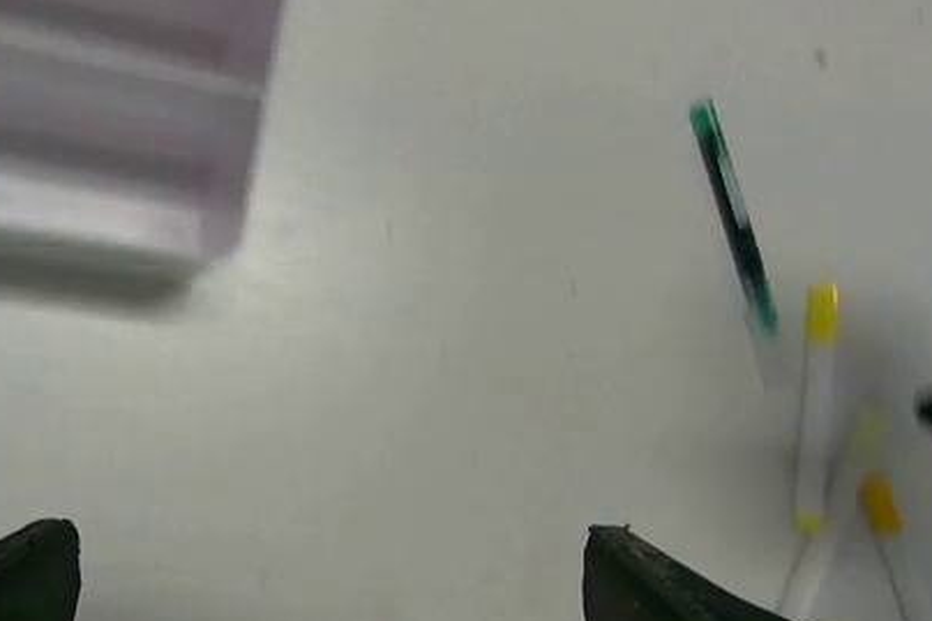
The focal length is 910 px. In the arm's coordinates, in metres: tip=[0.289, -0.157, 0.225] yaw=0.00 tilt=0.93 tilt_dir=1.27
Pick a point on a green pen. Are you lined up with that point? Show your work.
Green pen: at (702, 114)
Where the gripper would land if lowered vertically: (142, 478)
Error right in the image: about 0.258 m
Error up in the image: about 0.168 m
Image right, in the arm's axes = (cos(yaw), sin(yaw)) = (cos(0.00), sin(0.00)) = (1.000, 0.000)
Image up, in the arm's axes = (-sin(yaw), cos(yaw)) = (0.000, 1.000)
Move = error right * image right + error up * image up = 0.258 * (1.000, 0.000) + 0.168 * (0.000, 1.000) = (0.258, 0.168) m
Target = tip + move = (0.289, -0.157) + (0.258, 0.168) = (0.547, 0.011) m
Length of the move = sqrt(0.258^2 + 0.168^2) = 0.308 m
Lined up (within 0.02 m)? 0.308 >= 0.02, so no
